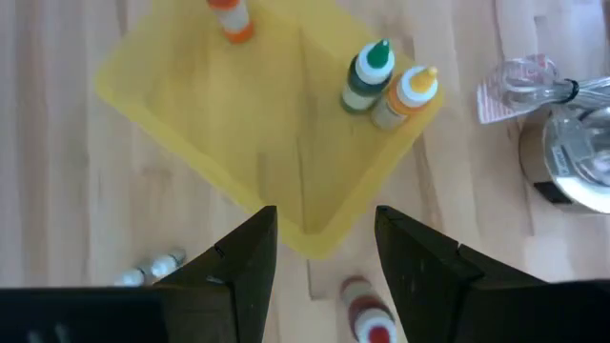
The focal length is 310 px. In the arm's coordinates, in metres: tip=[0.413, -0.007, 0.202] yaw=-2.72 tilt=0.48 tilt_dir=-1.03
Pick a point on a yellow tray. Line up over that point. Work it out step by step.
Yellow tray: pixel (235, 105)
Spot straight below the gripper: (326, 212)
Offset right in the picture ≈ -0.095 m
Offset up in the picture ≈ 0.111 m
Picture right, in the arm's axes = (cos(yaw), sin(yaw)) = (cos(-2.72), sin(-2.72)) = (-0.912, -0.409)
Picture up, in the arm's axes = (-sin(yaw), cos(yaw)) = (0.409, -0.912)
Move = offset right * picture right + offset up * picture up = -0.095 * (-0.912, -0.409) + 0.111 * (0.409, -0.912) = (0.132, -0.062) m
New position = tip + move = (0.413, -0.007) + (0.132, -0.062) = (0.545, -0.069) m
Length of the move = sqrt(0.132^2 + (-0.062)^2) = 0.146 m
Lined up already (within 0.02 m)? 0.146 >= 0.02, so no
